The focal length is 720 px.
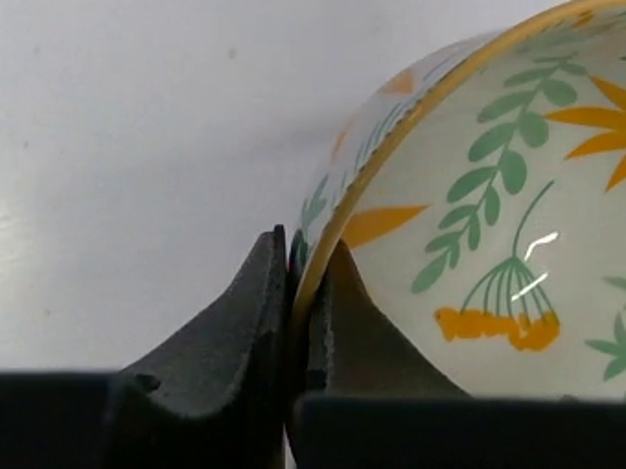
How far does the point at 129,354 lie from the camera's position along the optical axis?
0.340 m

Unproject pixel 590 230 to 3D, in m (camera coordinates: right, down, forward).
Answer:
(0.069, -0.001, 0.177)

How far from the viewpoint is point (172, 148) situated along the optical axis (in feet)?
1.119

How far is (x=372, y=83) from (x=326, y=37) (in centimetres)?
3.4

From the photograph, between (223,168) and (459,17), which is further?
(459,17)

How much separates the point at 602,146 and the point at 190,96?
0.223 meters

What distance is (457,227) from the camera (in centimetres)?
17.5

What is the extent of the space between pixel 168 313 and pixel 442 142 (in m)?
0.214

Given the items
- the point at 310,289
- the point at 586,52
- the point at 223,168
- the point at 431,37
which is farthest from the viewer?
the point at 431,37

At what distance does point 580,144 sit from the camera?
16.5 centimetres

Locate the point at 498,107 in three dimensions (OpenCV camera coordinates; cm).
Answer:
(4.2, -2.9, 15.9)

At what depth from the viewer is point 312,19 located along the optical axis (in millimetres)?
361

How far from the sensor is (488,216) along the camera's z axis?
0.175m

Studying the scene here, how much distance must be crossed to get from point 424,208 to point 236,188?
7.62 inches

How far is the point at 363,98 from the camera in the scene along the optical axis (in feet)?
1.222

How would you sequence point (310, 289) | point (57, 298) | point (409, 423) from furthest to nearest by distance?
point (57, 298) > point (310, 289) > point (409, 423)

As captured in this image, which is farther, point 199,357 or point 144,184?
point 144,184

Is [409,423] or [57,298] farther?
[57,298]

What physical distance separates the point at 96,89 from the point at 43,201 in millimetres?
56

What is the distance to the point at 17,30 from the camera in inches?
12.43

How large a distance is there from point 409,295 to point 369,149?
0.222ft

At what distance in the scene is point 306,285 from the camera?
11.1 cm

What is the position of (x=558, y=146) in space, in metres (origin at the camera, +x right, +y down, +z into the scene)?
(0.058, -0.021, 0.165)
